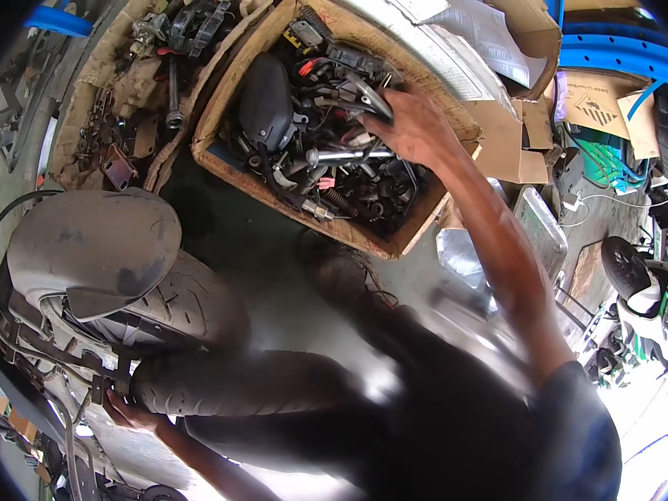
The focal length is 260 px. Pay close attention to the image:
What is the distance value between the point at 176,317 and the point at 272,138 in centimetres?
24.8

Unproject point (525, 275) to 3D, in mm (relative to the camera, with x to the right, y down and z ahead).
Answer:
(217, 26, 231)

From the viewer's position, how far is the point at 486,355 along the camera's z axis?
716 millimetres

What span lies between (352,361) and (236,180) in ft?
2.194

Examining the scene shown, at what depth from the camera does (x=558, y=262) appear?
2.053 feet

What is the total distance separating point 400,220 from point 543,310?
0.902 feet

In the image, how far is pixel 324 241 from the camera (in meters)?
0.485

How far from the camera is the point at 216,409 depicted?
0.839ft

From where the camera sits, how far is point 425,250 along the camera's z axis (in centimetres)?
54.8

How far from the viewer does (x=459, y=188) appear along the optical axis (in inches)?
9.69

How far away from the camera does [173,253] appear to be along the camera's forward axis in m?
0.202

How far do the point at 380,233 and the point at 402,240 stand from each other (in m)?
0.044

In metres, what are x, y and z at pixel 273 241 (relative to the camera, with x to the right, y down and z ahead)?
(-0.112, -0.017, 0.465)

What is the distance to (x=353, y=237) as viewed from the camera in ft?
1.282

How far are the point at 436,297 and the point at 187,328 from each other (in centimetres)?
58.2

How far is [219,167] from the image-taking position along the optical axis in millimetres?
302

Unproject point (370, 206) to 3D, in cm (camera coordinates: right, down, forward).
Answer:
(6.2, -7.5, 43.2)
